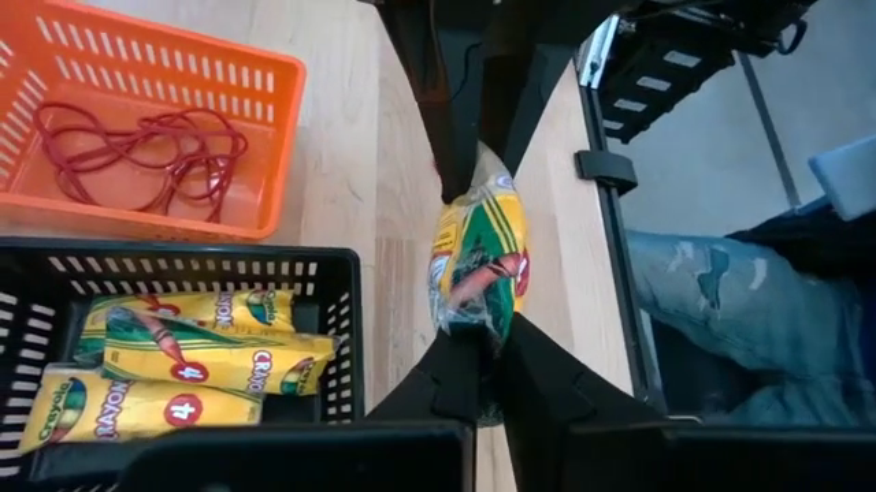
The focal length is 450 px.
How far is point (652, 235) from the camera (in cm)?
69.7
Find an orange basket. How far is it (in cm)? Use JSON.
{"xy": [92, 59], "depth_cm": 24.6}
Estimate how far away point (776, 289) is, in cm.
65.2
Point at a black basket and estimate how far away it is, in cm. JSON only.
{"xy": [59, 272], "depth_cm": 20.2}
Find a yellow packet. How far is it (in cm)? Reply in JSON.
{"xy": [166, 349], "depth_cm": 18.7}
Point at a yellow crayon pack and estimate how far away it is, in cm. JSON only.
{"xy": [251, 309], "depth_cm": 22.2}
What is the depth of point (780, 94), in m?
2.021
